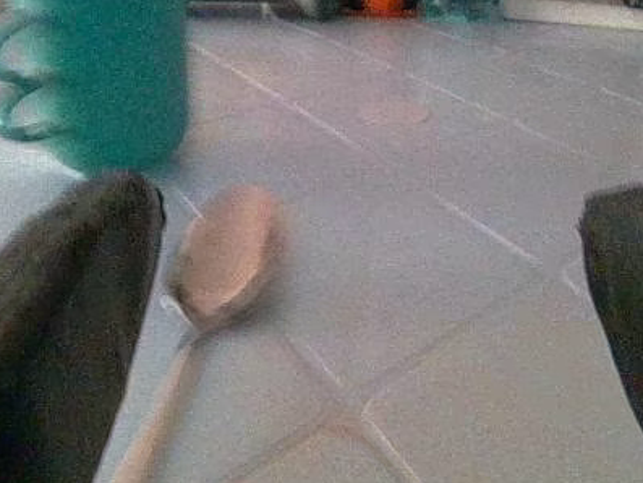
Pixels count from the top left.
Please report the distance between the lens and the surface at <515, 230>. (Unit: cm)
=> It's 27.2 cm away.
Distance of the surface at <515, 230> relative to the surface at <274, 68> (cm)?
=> They're about 24.8 cm apart.
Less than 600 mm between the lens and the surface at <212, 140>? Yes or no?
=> yes
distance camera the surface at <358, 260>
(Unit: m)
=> I'd say 0.248 m.
